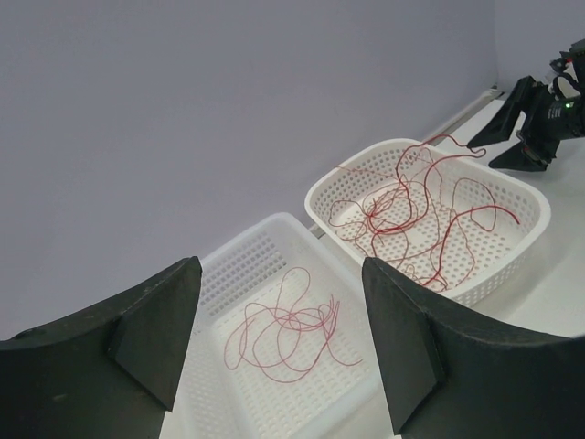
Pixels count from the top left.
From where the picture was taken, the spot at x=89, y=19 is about 42 centimeters away.
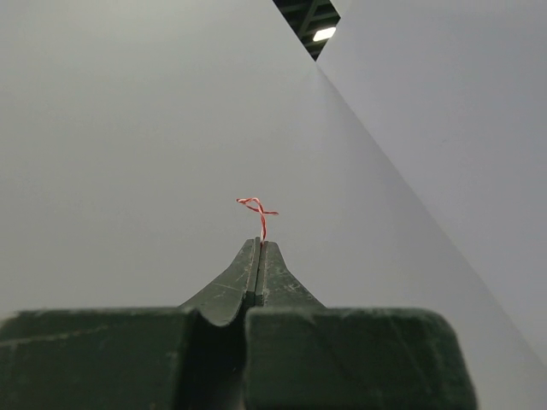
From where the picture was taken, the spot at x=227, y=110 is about 59 centimeters away.
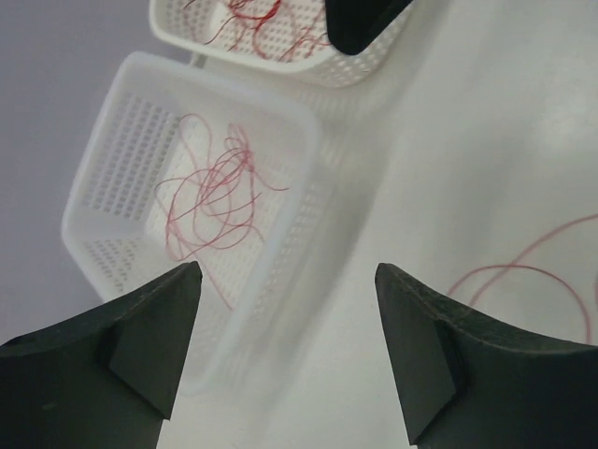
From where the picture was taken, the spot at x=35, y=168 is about 46 centimeters away.
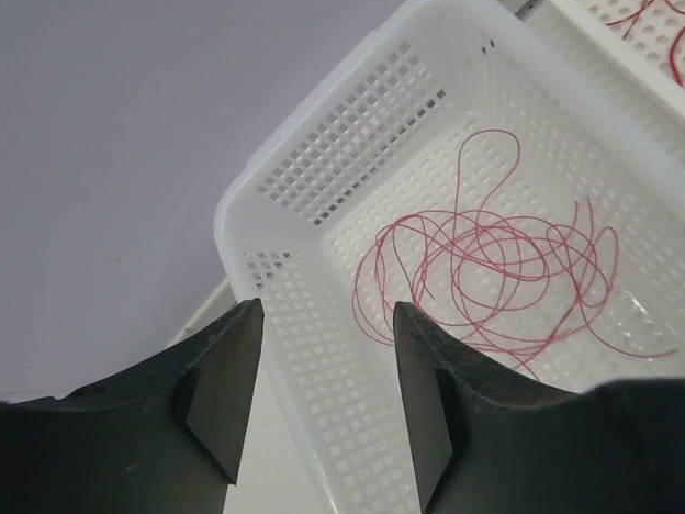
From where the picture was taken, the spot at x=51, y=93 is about 25 centimeters away.
